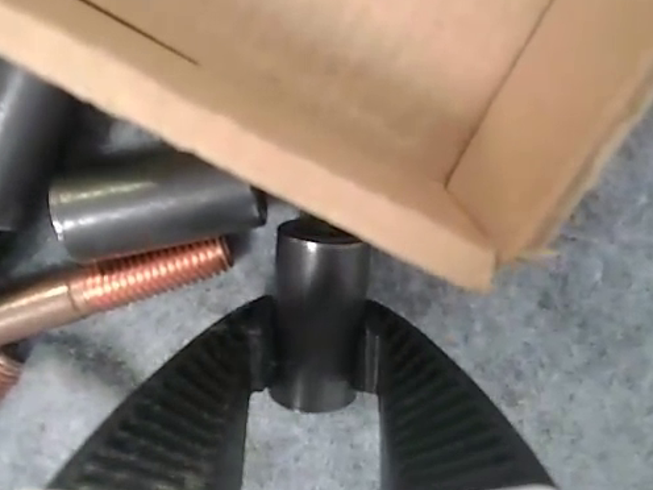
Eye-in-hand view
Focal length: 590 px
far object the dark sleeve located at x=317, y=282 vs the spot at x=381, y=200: the dark sleeve located at x=317, y=282
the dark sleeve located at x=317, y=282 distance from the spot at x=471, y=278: 36 millimetres
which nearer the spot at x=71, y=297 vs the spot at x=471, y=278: the spot at x=471, y=278
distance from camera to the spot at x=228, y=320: 112 millimetres
